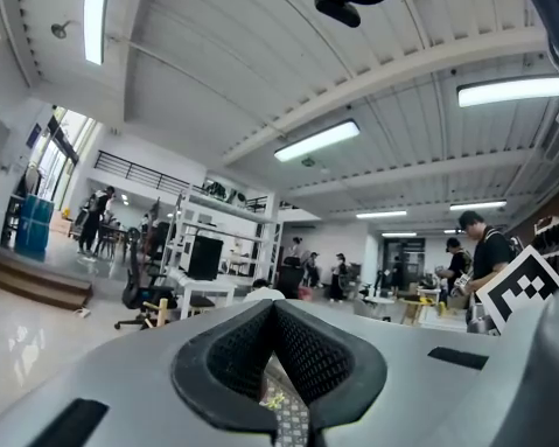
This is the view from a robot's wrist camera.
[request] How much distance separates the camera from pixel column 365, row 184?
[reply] 301.4 centimetres
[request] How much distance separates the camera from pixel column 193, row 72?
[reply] 135.1 centimetres
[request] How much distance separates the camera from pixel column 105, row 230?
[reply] 287.7 centimetres
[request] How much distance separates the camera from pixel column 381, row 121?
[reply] 175.7 centimetres
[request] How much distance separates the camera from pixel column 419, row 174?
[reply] 235.5 centimetres
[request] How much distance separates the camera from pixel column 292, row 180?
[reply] 373.2 centimetres
